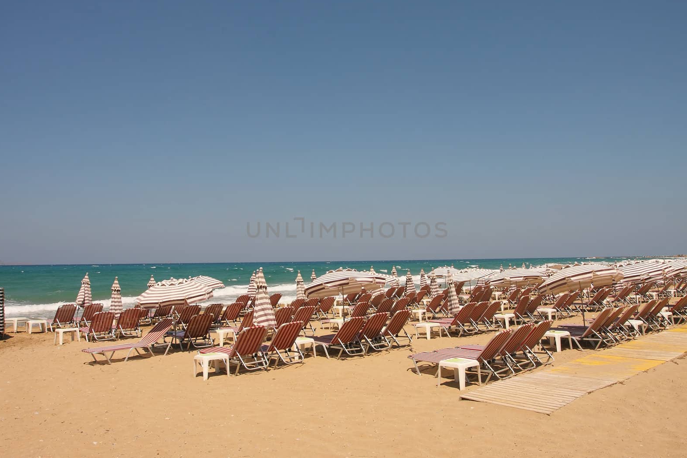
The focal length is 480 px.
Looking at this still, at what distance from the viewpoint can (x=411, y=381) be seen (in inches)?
240

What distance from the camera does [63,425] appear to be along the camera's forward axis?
15.7 ft

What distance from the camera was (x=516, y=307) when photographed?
1137 cm

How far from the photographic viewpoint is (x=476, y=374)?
607cm

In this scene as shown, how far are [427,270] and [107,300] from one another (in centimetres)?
5578

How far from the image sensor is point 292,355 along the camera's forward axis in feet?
26.1

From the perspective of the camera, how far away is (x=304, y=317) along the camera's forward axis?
9.49 meters

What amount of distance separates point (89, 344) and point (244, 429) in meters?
7.64

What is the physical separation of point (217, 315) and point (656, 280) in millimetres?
14135

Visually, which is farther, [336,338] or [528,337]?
[336,338]

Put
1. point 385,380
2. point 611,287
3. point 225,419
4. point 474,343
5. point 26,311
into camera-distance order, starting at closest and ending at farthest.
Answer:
point 225,419
point 385,380
point 474,343
point 611,287
point 26,311

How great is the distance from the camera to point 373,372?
670 cm

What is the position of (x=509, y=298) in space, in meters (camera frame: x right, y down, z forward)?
(5.21, 2.20, 14.94)

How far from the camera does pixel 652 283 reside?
1570cm

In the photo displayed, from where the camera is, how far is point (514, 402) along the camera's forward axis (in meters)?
4.72

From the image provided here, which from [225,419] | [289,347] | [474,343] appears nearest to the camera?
[225,419]

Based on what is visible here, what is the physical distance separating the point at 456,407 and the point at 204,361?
3.54 meters

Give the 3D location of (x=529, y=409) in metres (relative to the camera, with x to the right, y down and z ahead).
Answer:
(1.76, 1.71, 4.48)

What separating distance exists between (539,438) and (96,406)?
4727 mm

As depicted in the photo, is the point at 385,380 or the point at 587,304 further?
the point at 587,304

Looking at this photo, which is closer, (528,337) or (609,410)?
(609,410)

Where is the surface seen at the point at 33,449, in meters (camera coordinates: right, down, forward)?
(-2.69, 1.91, 4.14)

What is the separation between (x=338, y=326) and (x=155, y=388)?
598 cm
